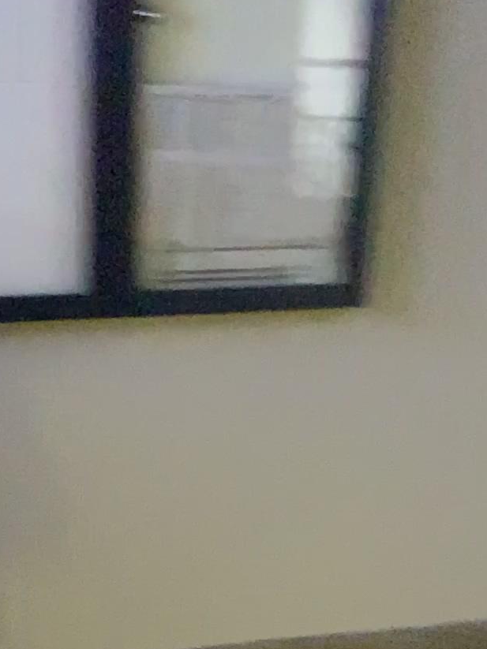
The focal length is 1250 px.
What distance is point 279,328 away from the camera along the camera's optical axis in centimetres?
264

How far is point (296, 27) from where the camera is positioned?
2469 mm

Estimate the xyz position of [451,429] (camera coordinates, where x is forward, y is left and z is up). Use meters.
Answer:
(2.85, -0.47, -0.24)

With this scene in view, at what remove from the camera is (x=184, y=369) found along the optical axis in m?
2.60

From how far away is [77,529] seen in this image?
2.62 meters

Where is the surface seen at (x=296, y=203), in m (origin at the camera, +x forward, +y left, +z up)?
(2.55, -0.11, 0.24)

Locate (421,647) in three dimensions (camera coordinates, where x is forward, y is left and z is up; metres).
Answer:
(2.93, -0.42, -0.76)

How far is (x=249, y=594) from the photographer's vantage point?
2798mm

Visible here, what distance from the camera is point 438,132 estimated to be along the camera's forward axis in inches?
104

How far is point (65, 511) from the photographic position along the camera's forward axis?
2596 millimetres

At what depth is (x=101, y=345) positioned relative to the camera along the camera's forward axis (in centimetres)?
253

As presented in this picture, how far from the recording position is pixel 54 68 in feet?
7.63
